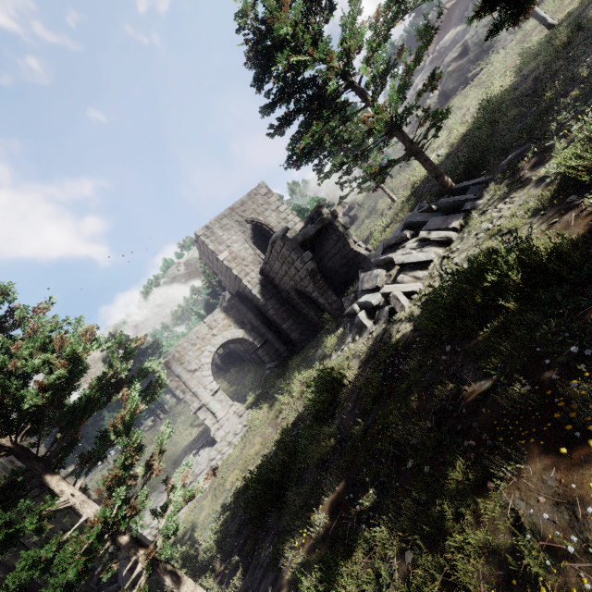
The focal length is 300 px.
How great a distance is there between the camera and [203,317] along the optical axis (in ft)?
203

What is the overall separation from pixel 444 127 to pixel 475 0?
54.1 metres

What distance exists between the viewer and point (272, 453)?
10.5 metres

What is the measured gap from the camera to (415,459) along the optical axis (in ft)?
13.5

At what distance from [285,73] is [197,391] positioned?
16.4 meters

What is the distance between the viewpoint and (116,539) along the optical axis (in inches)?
241

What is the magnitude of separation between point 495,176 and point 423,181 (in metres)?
9.44

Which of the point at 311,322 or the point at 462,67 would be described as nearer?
the point at 311,322

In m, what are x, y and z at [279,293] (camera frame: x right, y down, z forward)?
(-1.01, -0.14, 18.53)

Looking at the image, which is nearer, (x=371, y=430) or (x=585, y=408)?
(x=585, y=408)

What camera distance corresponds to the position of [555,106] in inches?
343

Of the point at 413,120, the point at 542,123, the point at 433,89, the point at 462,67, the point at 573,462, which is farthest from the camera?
the point at 413,120

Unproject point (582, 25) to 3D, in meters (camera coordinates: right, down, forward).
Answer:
(12.10, -11.44, 12.52)

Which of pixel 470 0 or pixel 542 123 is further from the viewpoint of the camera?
pixel 470 0

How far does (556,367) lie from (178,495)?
25.0 feet

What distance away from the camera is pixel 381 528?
3725 millimetres

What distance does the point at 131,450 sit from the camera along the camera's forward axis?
18.9ft

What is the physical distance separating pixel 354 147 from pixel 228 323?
43.0ft

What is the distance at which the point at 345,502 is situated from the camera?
476 cm

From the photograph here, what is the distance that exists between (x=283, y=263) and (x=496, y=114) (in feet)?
37.0

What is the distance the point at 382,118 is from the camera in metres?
8.12

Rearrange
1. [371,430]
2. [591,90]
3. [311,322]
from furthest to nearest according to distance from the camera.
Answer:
[311,322], [591,90], [371,430]

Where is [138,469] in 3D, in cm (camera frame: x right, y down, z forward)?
(-406, 447, 763)
